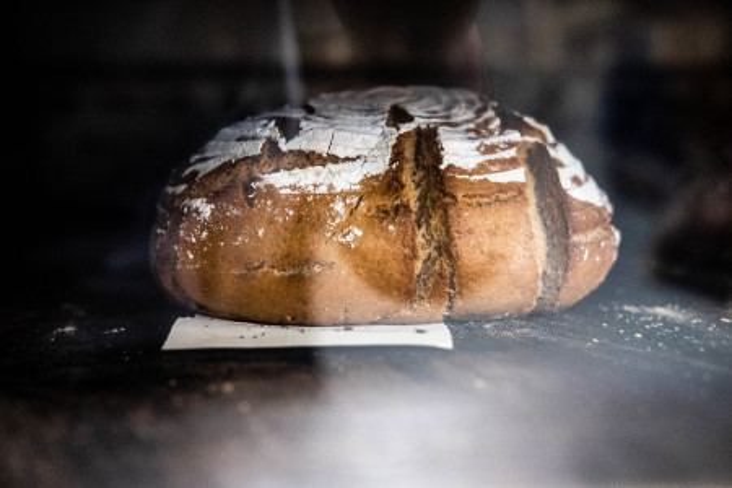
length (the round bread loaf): 10.0 in.
